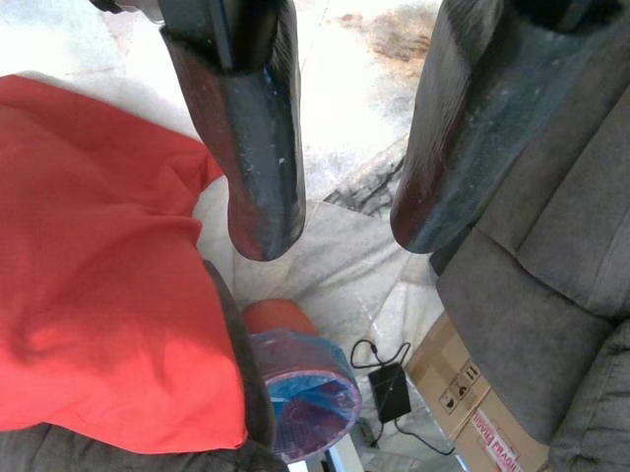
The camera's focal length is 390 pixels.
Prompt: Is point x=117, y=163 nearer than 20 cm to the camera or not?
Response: no

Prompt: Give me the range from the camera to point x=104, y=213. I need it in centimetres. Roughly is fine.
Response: 36 cm

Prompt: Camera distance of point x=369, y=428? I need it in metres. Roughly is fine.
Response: 1.22 m

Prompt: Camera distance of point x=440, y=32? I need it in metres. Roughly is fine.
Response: 0.07 m

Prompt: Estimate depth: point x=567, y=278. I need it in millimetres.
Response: 616 mm

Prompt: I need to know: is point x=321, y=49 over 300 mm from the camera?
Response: yes

